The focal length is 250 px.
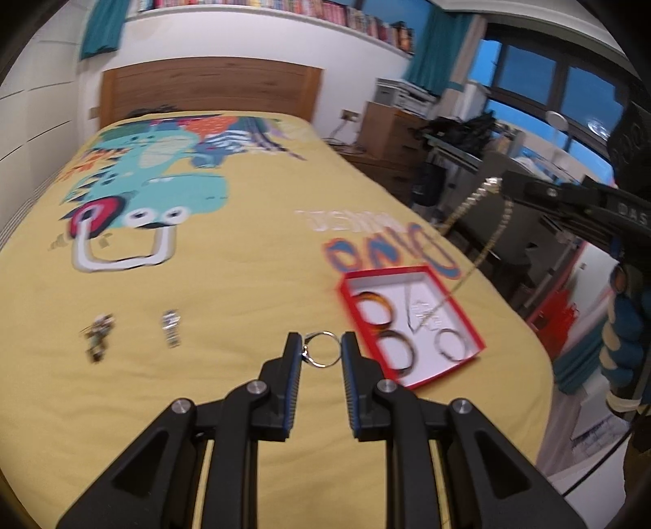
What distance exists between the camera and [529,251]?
1.090m

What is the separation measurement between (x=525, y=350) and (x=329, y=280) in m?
0.471

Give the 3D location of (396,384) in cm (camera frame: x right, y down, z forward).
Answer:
(2.6, 3.8, 7.8)

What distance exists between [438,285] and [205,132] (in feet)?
4.009

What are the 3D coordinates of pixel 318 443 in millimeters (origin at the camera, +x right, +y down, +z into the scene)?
(-4, 189, 232)

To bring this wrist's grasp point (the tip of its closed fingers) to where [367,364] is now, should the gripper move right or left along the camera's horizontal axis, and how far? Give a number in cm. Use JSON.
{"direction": "right", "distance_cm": 1.8}

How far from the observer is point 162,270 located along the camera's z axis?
1.168ft

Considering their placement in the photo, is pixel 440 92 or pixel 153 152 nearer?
pixel 153 152

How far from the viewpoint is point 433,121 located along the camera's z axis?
1288mm

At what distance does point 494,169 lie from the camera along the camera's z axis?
2.840 ft

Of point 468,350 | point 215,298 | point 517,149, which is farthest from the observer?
point 517,149

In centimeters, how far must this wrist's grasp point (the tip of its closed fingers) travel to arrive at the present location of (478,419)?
8.9

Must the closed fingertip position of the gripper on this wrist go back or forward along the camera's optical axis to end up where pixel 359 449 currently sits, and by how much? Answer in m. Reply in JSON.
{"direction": "forward", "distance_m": 0.103}

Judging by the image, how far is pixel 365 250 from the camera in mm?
521

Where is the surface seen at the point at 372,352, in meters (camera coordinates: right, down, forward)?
(0.069, 0.108, 0.328)

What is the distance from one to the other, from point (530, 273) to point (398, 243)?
1.277m

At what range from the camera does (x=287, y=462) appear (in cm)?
20.9

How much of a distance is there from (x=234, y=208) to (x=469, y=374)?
0.588 metres

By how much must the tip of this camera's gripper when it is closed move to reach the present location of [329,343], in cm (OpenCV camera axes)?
(1.1, 6.1, 20.6)

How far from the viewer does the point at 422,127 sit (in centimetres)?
142.0

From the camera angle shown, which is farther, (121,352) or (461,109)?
(461,109)

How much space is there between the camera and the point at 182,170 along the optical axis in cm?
67.1

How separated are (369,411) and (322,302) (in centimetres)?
31.3

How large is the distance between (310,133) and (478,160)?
0.969 meters

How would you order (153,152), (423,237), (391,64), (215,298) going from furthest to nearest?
(391,64) > (153,152) > (423,237) > (215,298)

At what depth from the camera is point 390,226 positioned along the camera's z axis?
638 mm

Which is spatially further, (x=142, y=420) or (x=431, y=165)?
(x=431, y=165)
